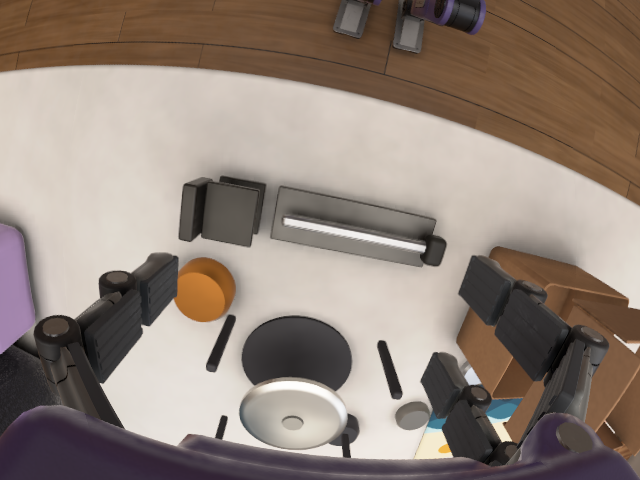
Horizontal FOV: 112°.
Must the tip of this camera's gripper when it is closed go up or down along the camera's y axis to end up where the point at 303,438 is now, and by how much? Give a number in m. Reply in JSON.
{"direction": "down", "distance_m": 0.199}

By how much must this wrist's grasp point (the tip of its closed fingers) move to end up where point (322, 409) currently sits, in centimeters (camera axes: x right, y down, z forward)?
(0.4, 14.9, 16.7)

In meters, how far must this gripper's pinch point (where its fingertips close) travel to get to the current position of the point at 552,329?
0.097

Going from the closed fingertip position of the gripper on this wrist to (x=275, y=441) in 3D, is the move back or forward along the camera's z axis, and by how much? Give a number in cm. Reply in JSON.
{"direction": "forward", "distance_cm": 18.4}

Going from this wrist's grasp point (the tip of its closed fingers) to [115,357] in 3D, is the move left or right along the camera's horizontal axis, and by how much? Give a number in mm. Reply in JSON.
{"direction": "left", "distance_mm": 65}

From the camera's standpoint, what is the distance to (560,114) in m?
1.015

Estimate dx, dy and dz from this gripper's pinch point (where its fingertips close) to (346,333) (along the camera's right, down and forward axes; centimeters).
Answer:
(3.6, 9.2, 26.5)

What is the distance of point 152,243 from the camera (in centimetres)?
36.8

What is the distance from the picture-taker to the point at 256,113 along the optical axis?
327mm

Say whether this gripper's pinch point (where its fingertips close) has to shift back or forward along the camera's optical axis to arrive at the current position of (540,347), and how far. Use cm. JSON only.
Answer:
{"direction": "back", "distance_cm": 6.1}

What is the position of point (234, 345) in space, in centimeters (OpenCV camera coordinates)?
(-11.5, 14.2, 41.3)

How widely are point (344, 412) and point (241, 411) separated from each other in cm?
11.2

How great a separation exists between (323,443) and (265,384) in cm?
11.2

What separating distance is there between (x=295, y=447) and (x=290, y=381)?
4.27 inches

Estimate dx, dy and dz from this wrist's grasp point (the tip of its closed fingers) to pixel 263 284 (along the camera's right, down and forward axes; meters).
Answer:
(-0.066, 0.025, 0.242)

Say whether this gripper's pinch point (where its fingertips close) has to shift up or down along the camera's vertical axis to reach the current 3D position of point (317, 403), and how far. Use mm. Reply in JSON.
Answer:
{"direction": "down", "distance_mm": 140}

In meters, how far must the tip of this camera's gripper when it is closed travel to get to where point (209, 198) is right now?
0.198

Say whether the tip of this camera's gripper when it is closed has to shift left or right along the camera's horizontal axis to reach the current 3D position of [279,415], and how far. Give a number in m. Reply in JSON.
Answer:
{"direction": "left", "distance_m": 0.042}

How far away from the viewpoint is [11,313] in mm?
326

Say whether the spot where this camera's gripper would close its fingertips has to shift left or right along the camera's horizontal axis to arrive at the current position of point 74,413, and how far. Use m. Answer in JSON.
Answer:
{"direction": "left", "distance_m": 0.025}
